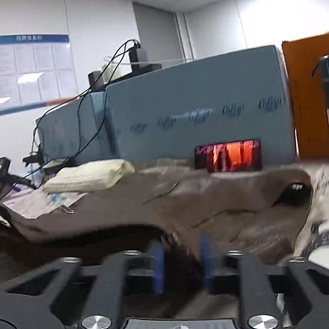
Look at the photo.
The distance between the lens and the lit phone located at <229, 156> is 2 feet.
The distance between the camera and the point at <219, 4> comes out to 13 feet.
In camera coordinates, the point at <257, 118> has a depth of 2 feet.
